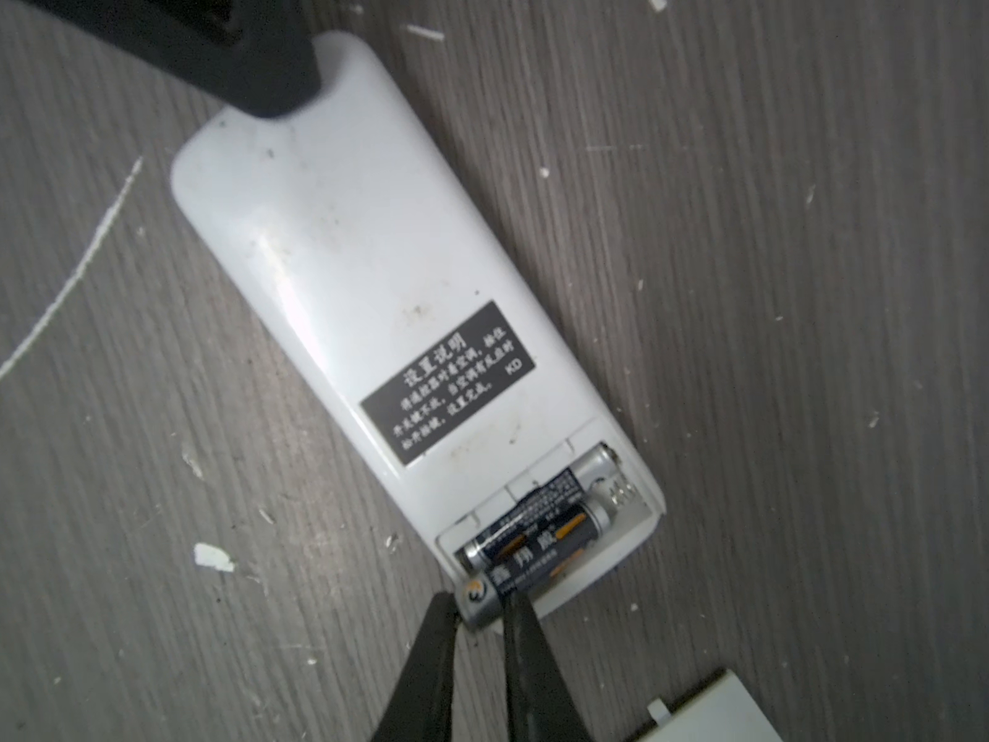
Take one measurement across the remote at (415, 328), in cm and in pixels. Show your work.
Actual size ≈ 12.5 cm
Opposite edges: (270, 120), (593, 583)
Size in the image = √((593 − 270)² + (583 − 120)²) = 565 px
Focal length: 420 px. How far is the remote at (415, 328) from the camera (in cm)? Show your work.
Depth = focal length × actual size ÷ size in the image = 420 × 12.5 ÷ 565 = 9.3 cm
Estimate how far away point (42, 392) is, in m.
0.11
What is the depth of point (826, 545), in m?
0.12
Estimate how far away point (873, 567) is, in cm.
12.2
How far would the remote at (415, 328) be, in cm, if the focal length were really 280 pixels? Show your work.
Depth = focal length × actual size ÷ size in the image = 280 × 12.5 ÷ 565 = 6.2 cm
